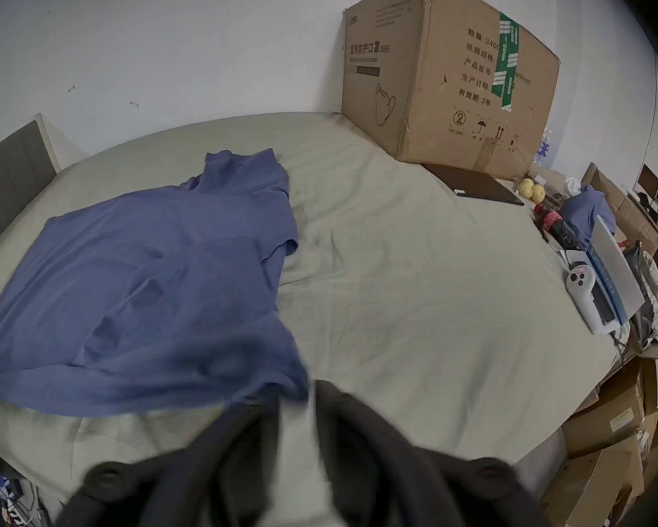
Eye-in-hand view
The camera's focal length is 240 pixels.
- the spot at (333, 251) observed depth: 30 cm.
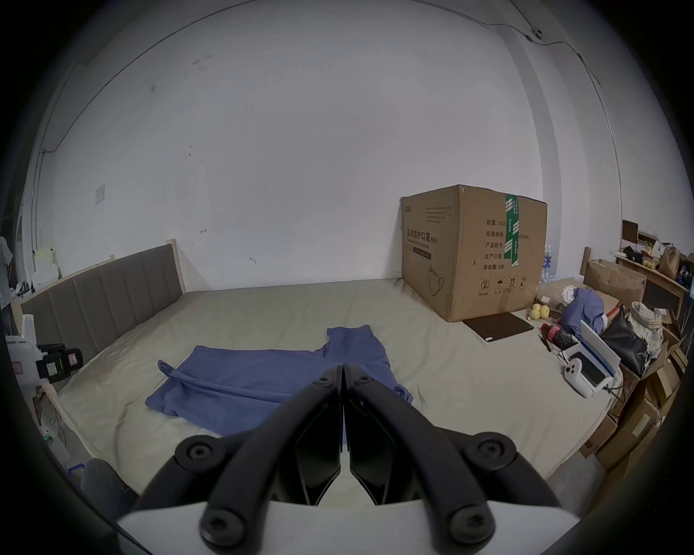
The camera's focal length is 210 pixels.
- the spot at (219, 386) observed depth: 41 cm.
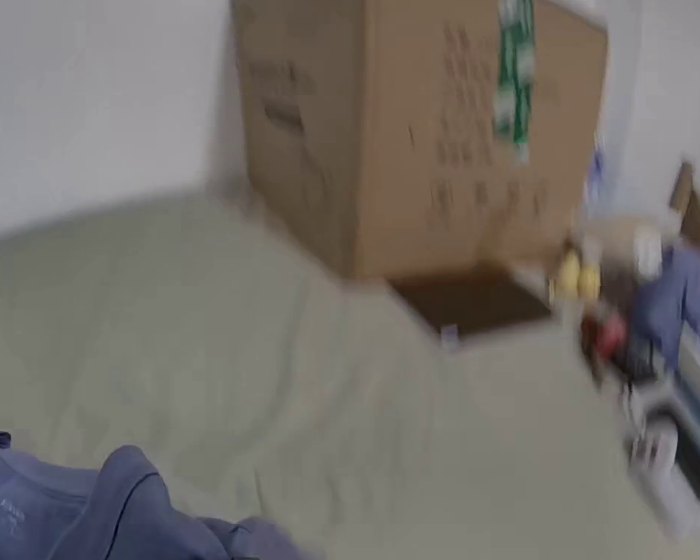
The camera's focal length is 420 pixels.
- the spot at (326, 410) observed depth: 45 cm.
